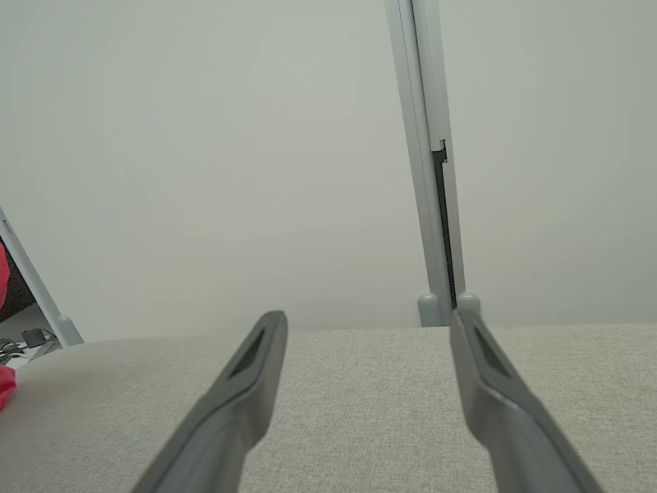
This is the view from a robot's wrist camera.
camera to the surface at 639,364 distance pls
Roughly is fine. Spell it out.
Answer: Twenty-eight centimetres.
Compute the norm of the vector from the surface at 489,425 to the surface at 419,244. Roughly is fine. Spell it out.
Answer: Sixty-three centimetres.
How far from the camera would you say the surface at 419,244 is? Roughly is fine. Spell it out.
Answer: Sixty-nine centimetres.
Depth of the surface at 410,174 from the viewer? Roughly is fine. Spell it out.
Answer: Sixty-six centimetres.
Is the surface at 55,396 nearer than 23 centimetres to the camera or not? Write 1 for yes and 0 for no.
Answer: 0
